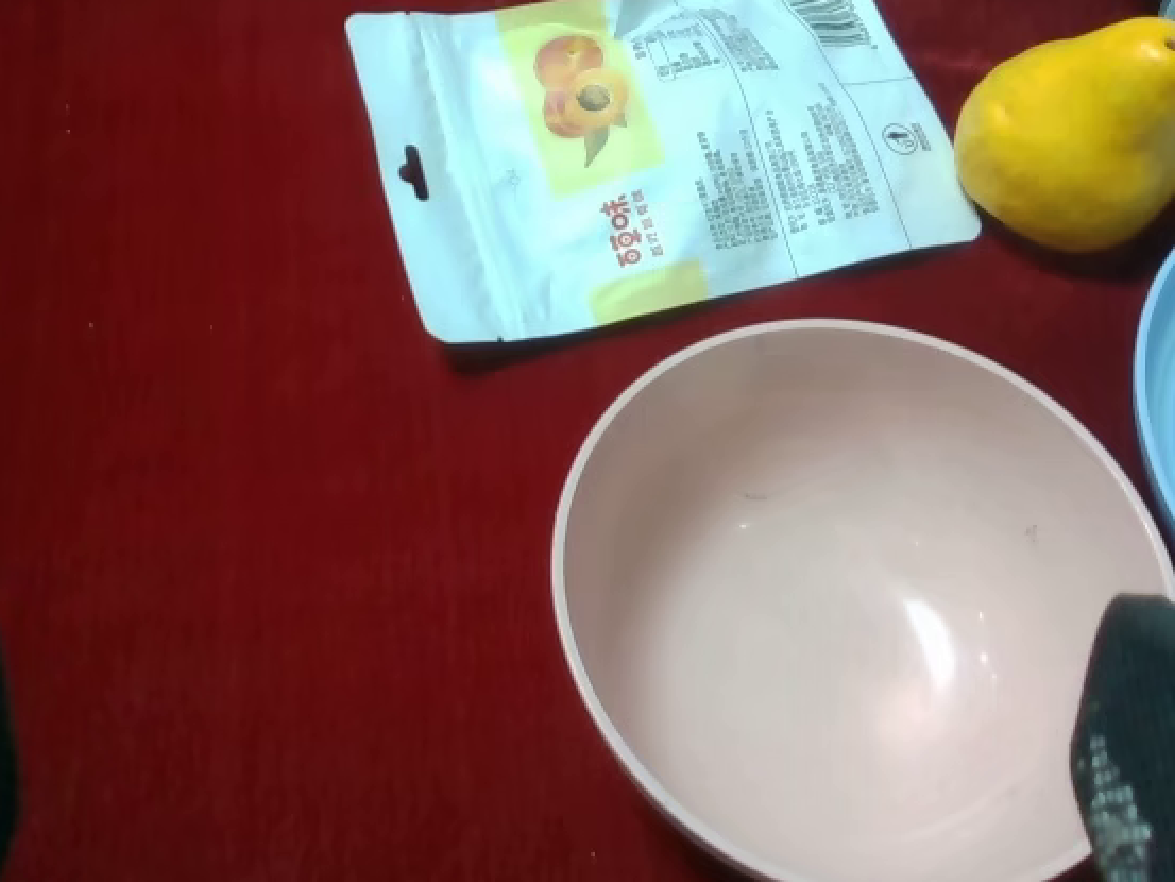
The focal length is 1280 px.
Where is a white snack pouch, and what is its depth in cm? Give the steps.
Pixel: (666, 126)
Edges: (385, 193), (910, 70)
Apparent size = √((910 - 385)² + (193 - 70)²) = 539 px
Actual size ≈ 20.1 cm
Distance from the camera = focal length × actual size / apparent size = 1280 × 20.1 / 539 = 47.7 cm
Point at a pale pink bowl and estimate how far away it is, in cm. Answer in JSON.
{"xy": [836, 587], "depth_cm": 37.4}
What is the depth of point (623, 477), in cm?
33.9
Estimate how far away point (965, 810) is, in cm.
11.8
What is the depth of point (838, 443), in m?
0.37
